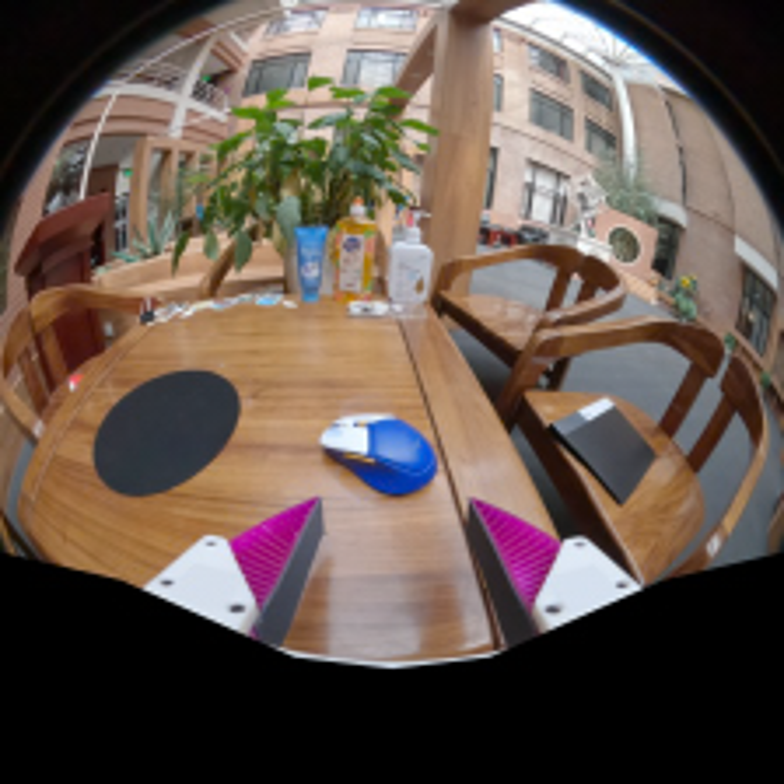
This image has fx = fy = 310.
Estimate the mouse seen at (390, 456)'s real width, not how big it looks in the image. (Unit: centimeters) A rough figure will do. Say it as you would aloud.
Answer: Six centimetres.
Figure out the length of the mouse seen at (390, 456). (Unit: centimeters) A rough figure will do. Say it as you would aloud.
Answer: Ten centimetres.
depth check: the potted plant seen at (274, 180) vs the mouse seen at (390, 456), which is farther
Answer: The potted plant.
